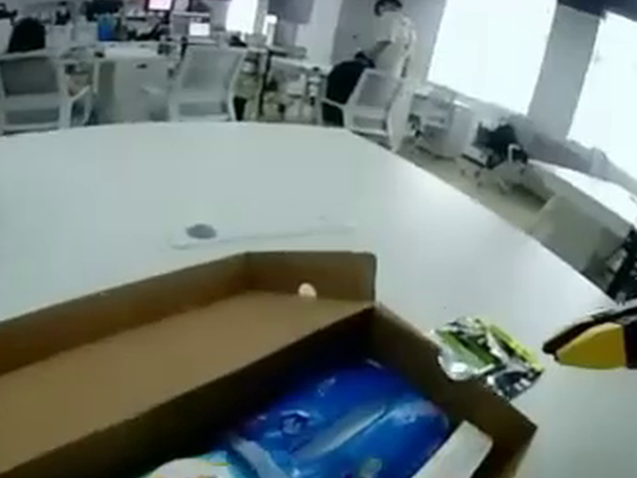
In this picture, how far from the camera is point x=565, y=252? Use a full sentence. The distance from the camera to point x=565, y=252 is 2.26 m.
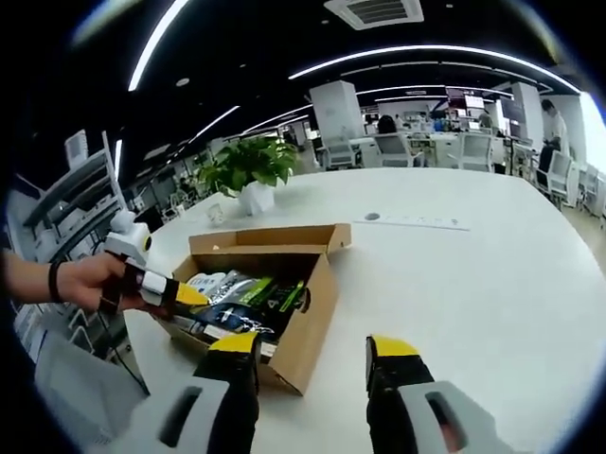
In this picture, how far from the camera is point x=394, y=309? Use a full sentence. The distance from the camera to point x=394, y=309 is 0.25 m.
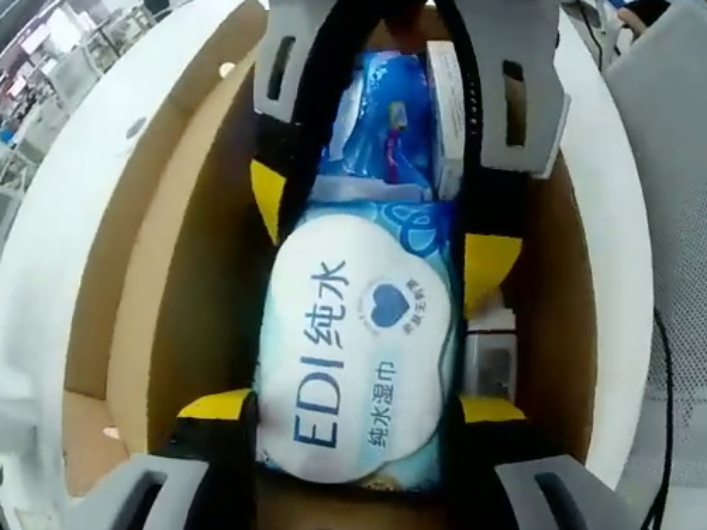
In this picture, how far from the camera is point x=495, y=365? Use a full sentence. The distance from the camera to point x=495, y=365 is 0.12 m.
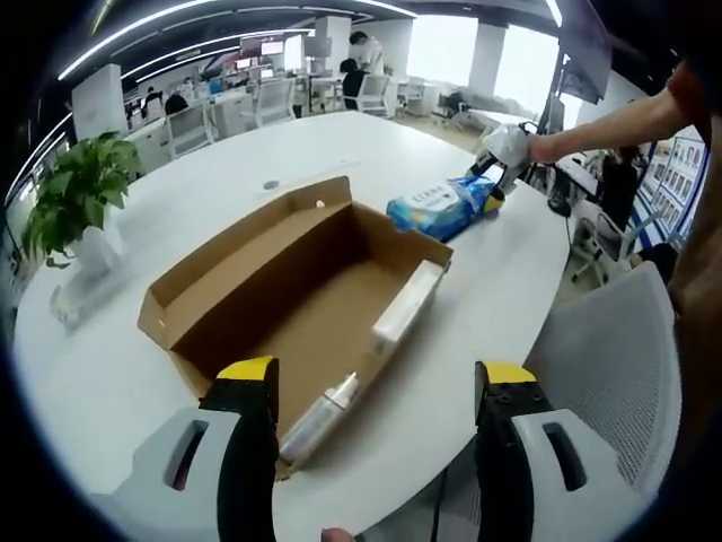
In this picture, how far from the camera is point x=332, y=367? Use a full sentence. The distance from the camera to point x=332, y=367 is 0.25 m.
